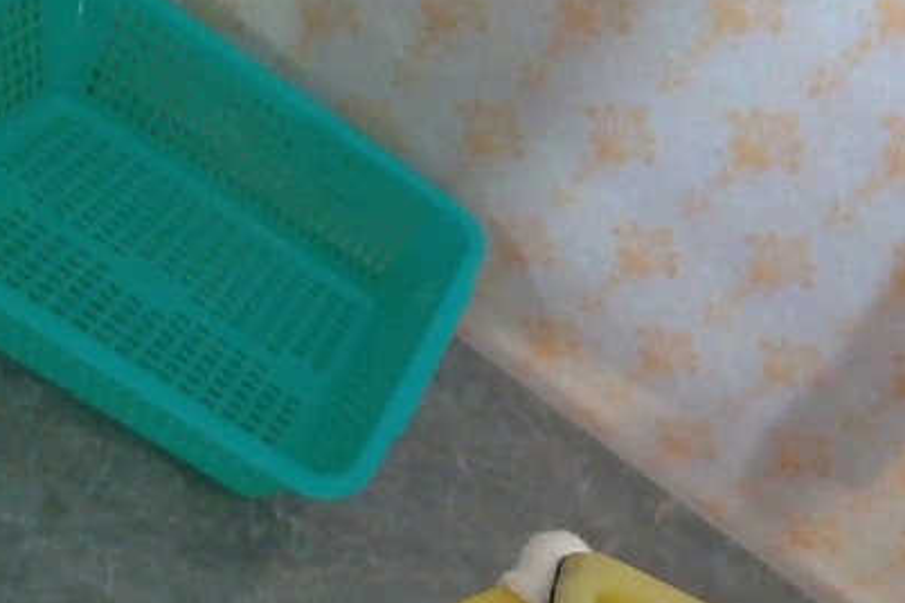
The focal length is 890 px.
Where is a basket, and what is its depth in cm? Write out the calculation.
Pixel: (64, 165)
Endpoints: (35, 370), (233, 48)
Span in the image = √((233 − 35)² + (370 − 48)²) = 378 px
Actual span ≈ 24.7 cm
Distance = focal length × actual span / span in the image = 890 × 24.7 / 378 = 58.2 cm
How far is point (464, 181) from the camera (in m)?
0.659
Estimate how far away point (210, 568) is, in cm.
51.3
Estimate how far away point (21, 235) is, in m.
0.563
